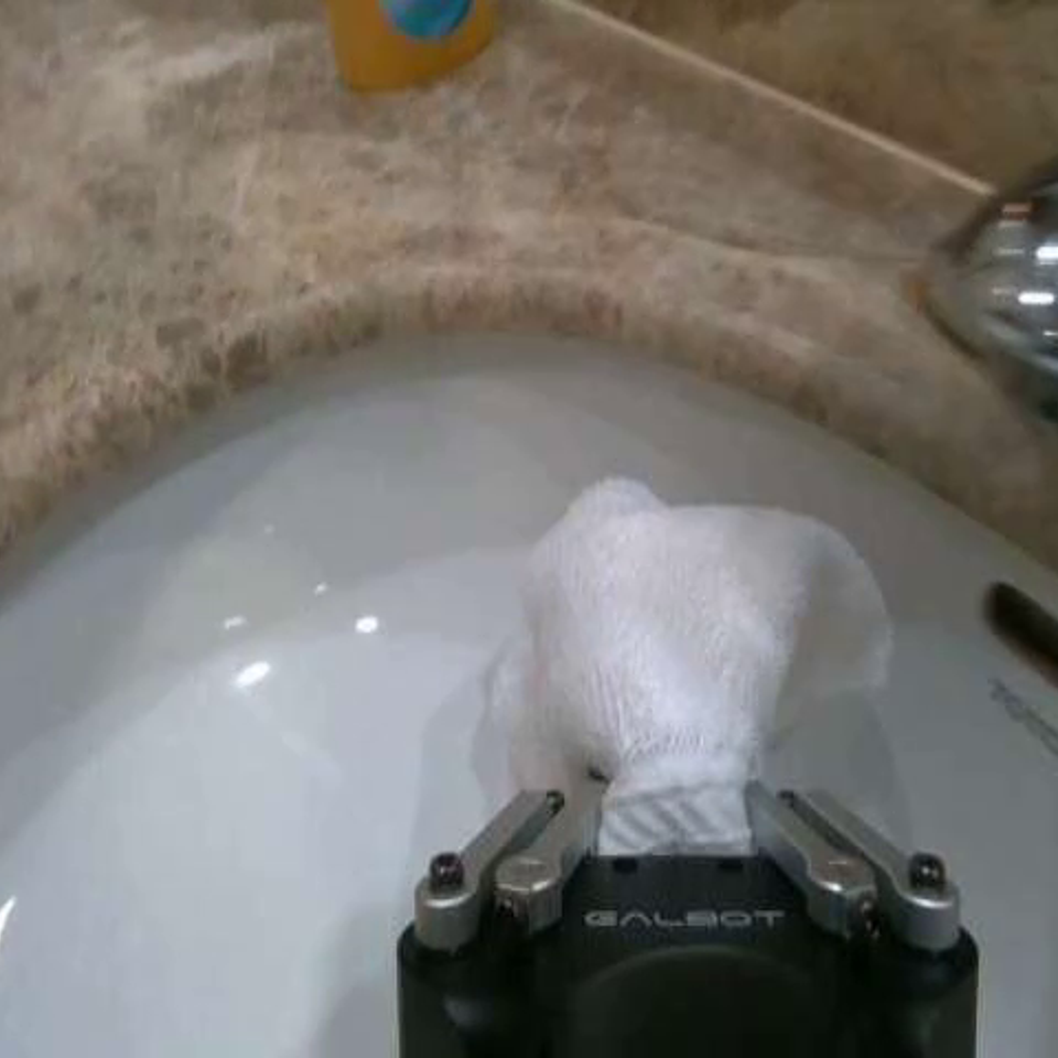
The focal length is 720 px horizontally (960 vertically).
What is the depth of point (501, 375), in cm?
29.4
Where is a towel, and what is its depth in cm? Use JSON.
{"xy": [677, 640], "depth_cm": 17.4}
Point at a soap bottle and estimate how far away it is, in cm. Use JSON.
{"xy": [413, 49], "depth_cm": 35.9}
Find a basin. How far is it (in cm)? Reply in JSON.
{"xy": [203, 739], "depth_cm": 25.7}
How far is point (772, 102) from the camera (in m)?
0.35
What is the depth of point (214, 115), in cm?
35.3
